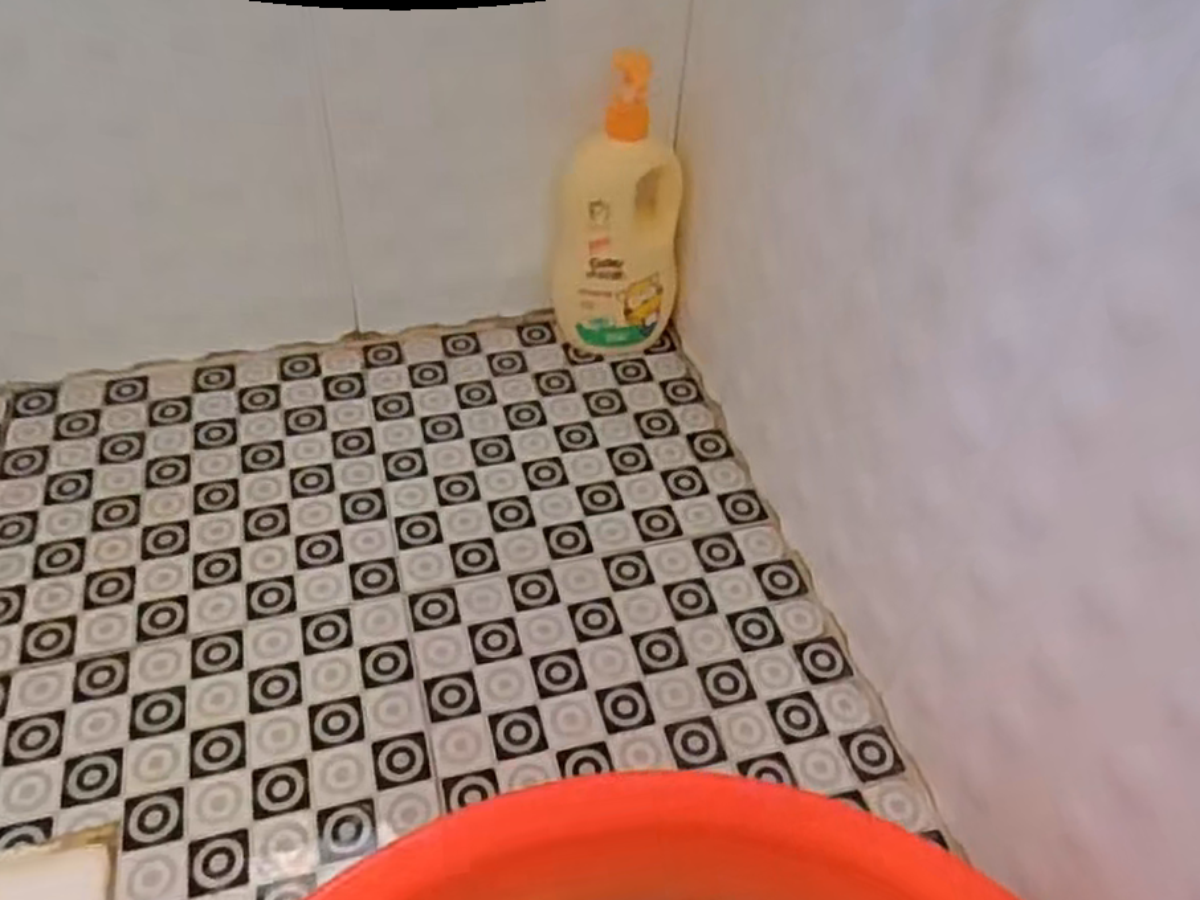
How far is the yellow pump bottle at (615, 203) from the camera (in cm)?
78.5
